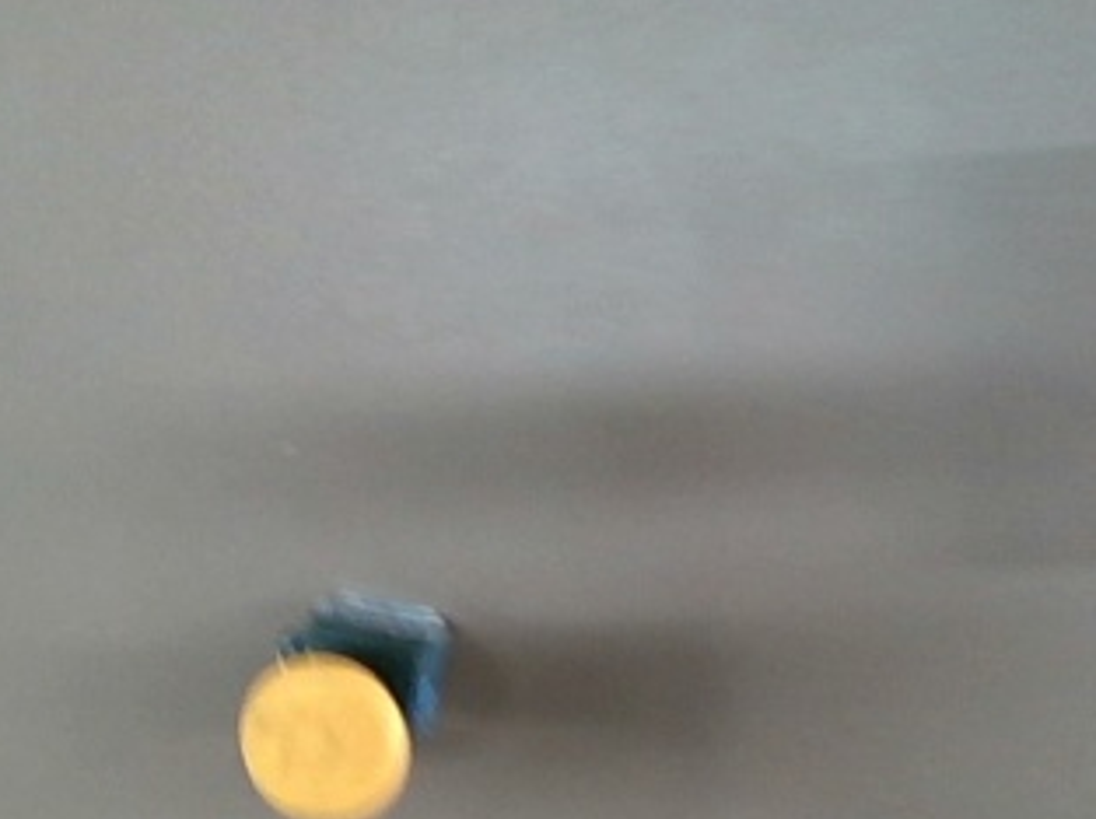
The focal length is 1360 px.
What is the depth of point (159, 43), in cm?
37.8
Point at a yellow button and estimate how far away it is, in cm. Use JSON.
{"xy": [320, 729], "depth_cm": 30.7}
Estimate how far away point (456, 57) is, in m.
0.371
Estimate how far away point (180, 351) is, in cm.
38.7
